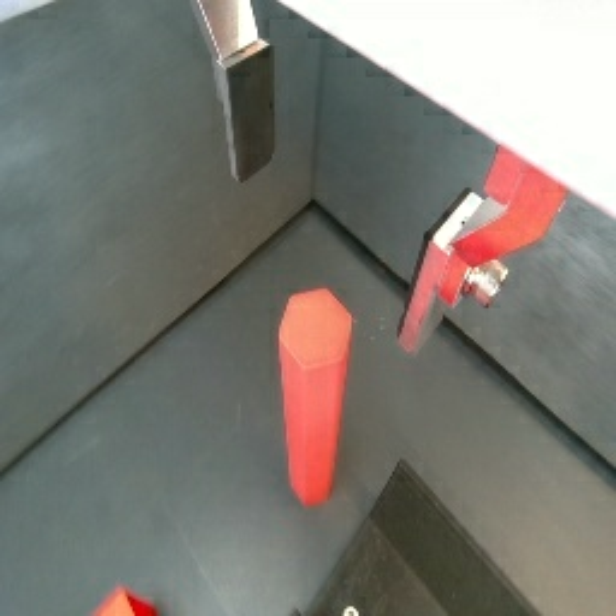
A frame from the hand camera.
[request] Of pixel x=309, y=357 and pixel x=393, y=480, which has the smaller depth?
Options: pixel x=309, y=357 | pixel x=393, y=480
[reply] pixel x=309, y=357
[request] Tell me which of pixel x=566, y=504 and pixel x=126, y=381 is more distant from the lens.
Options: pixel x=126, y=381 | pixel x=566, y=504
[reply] pixel x=126, y=381
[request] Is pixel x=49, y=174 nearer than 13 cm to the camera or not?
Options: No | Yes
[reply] No
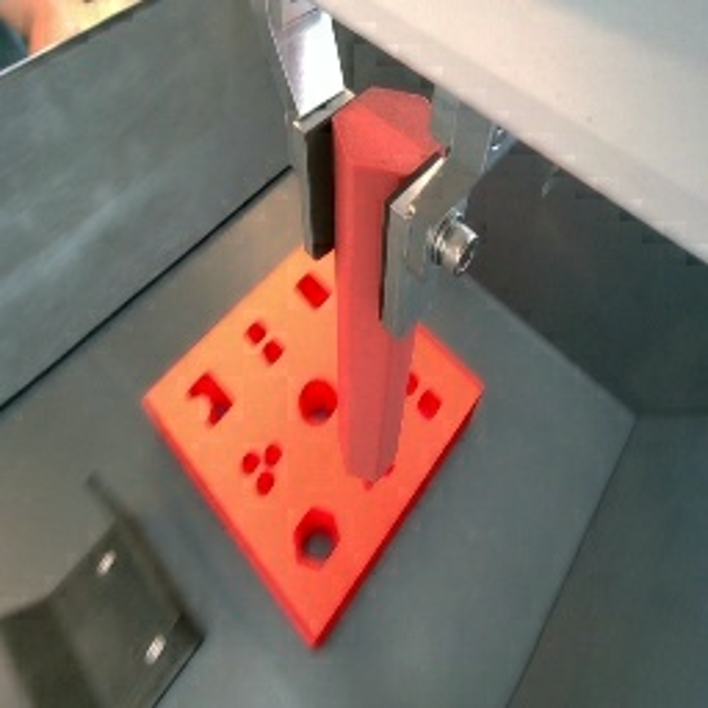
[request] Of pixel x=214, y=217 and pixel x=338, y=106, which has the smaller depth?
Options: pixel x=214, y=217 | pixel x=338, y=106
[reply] pixel x=338, y=106
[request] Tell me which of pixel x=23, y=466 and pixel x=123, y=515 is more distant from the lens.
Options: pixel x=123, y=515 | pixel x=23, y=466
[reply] pixel x=23, y=466
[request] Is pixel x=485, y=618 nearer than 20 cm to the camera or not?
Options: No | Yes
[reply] No
